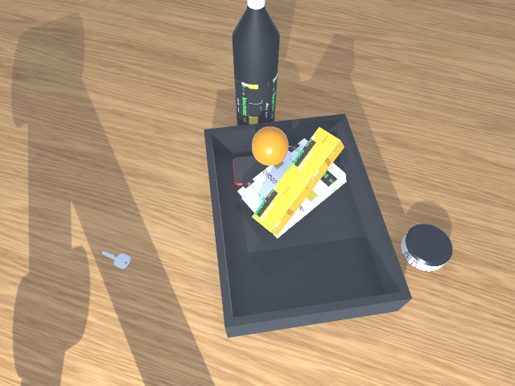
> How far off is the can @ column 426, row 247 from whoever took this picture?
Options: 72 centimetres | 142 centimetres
72 centimetres
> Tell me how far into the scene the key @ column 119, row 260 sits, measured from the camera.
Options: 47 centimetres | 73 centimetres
73 centimetres
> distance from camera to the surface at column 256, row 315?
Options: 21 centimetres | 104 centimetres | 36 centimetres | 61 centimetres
61 centimetres
